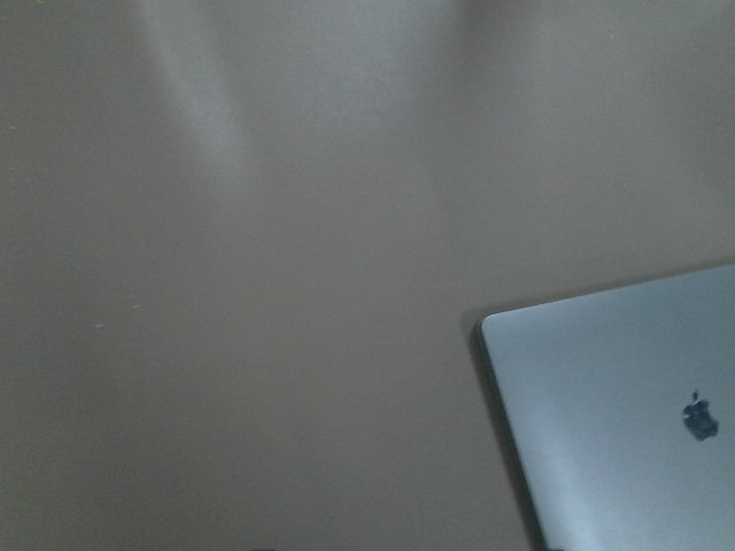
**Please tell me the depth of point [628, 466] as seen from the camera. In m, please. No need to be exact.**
around 0.38 m

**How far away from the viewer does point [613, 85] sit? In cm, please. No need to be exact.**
around 49 cm

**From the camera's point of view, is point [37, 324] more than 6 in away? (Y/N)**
Y

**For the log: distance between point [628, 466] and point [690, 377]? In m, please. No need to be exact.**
around 0.09 m

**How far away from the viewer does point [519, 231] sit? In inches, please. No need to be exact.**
around 17 in

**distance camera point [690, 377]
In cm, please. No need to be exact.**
around 42 cm

